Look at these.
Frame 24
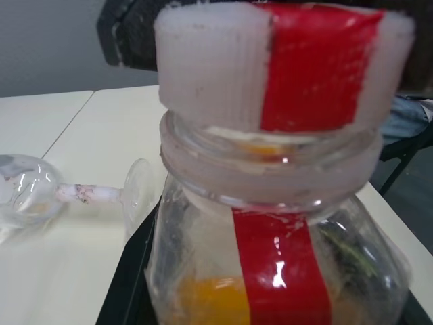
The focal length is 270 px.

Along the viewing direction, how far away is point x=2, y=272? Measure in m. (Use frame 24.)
0.220

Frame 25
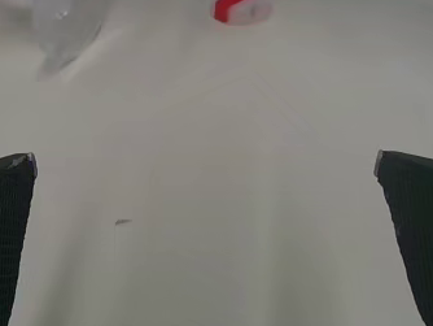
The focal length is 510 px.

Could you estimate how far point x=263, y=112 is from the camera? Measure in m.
0.264

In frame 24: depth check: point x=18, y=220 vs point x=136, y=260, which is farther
point x=18, y=220

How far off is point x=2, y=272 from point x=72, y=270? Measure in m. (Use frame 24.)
0.060

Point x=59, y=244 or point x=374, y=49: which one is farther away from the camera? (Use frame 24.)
point x=59, y=244

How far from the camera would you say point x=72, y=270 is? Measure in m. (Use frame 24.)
0.218

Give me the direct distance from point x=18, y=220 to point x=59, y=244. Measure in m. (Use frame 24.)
0.042

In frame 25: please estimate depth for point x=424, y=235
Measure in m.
0.092

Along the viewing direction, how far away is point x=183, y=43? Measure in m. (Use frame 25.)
0.313

